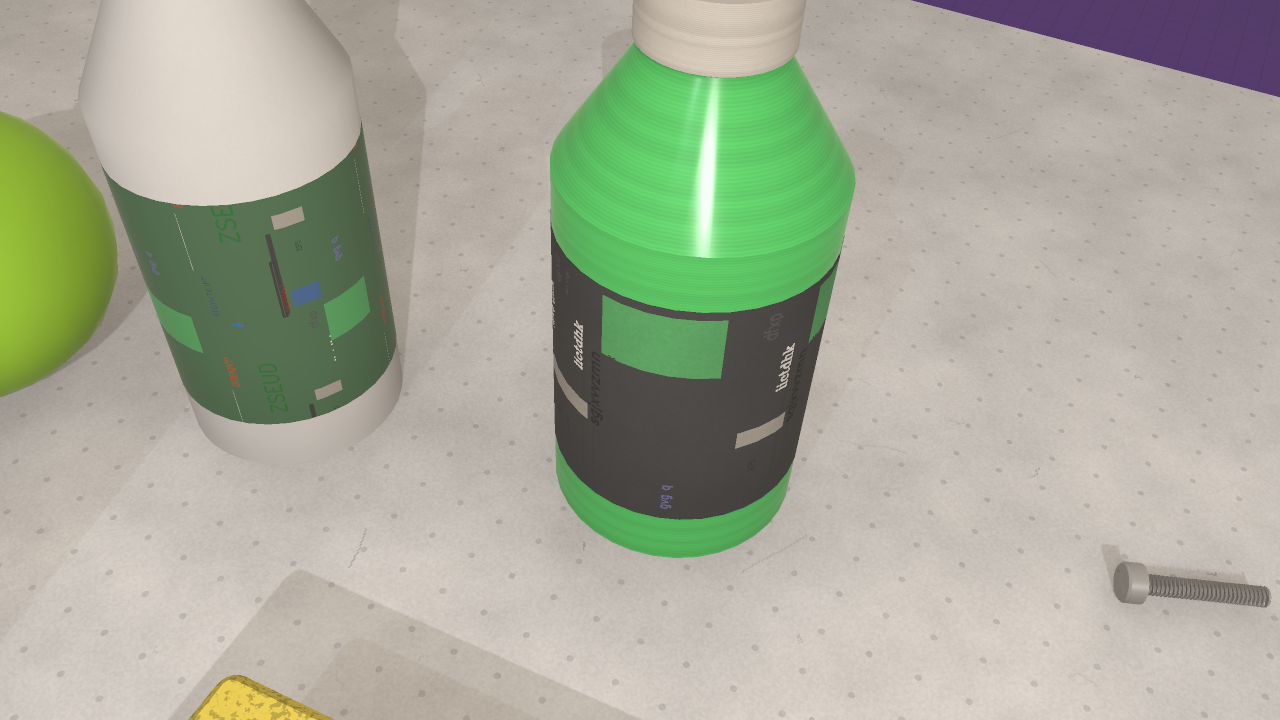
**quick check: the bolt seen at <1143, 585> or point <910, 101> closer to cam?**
The bolt seen at <1143, 585>

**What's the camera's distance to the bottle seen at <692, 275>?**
187 millimeters

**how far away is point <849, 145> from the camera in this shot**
380 millimeters

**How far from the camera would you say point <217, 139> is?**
198 millimeters

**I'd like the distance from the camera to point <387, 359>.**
266 millimeters

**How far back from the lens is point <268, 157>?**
204 millimeters

